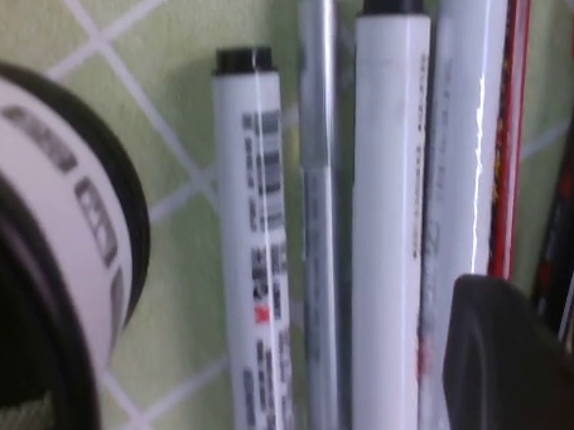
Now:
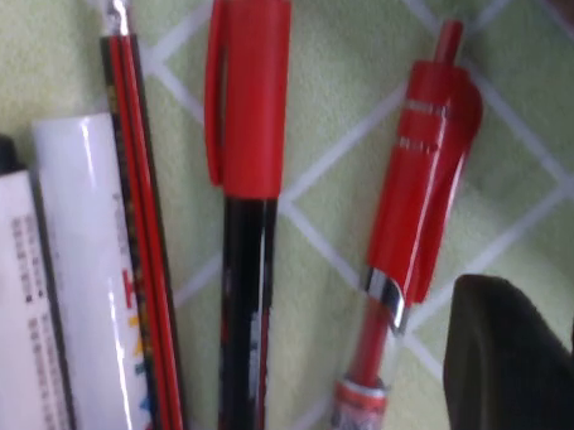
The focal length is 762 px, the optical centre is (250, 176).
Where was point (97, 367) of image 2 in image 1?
[460, 198]
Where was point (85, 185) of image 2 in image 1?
[486, 34]
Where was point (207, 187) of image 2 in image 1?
[564, 60]
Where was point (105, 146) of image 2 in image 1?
[505, 3]
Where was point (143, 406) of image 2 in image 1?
[486, 242]
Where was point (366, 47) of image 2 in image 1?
out of view
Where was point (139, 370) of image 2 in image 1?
[489, 209]
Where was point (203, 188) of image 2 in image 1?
[557, 63]
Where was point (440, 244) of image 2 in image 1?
out of view
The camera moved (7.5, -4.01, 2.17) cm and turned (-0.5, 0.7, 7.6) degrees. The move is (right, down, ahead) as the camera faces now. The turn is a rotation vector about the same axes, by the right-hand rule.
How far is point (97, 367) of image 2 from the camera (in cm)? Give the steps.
Match in image 1: (460, 198)
Lens distortion: small
With the camera's turn undone = (460, 198) rotated by (0.5, -0.7, -7.6) degrees = (451, 164)
Disparity in x = 451 - 97 = 354 px
Pixels from centre = 451 - 250 = 201 px
Depth = (focal length · move right - pixels from centre · move ahead) / disparity = (762 · 7.5 - 201 · 2.17) / 354 = (5715 - 436.17) / 354 = 5278.83 / 354 = 14.9 cm
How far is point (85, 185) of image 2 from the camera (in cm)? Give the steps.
Match in image 1: (486, 34)
Lens distortion: small
With the camera's turn undone = (486, 34) rotated by (0.5, -0.7, -7.6) degrees = (455, -2)
Disparity in x = 455 - 85 = 370 px
Pixels from centre = 455 - 250 = 205 px
Depth = (focal length · move right - pixels from centre · move ahead) / disparity = (762 · 7.5 - 205 · 2.17) / 370 = (5715 - 444.85) / 370 = 5270.15 / 370 = 14.2 cm
